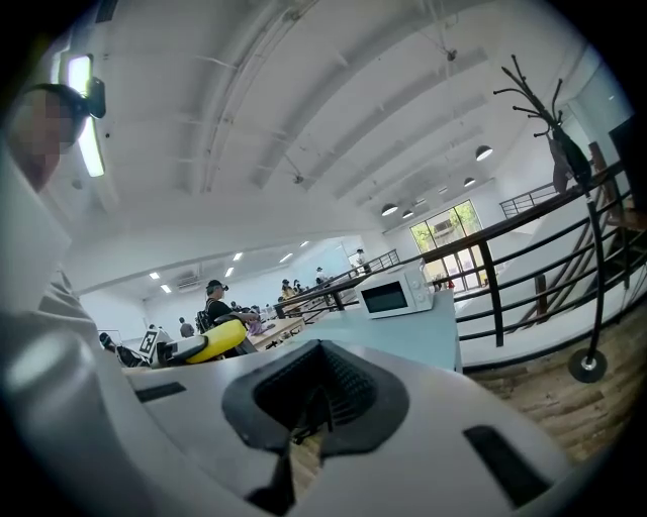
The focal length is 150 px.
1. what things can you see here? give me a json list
["microwave", "coat rack", "railing", "table", "people", "windows", "ceiling lights", "wooden floor"]
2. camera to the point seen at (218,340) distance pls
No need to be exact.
The camera is 21 cm from the point seen at (218,340).
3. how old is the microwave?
i can't tell the microwave's age from a photo.
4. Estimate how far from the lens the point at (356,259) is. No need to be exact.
It's about 616 cm away.
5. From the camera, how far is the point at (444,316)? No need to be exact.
59 cm or so.
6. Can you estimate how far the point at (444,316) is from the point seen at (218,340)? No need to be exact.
Straight line: 85 cm.
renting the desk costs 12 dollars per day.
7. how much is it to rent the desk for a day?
it costs 12 dollars per day.
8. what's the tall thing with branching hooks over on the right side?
it's a dark coat rack with a round base.
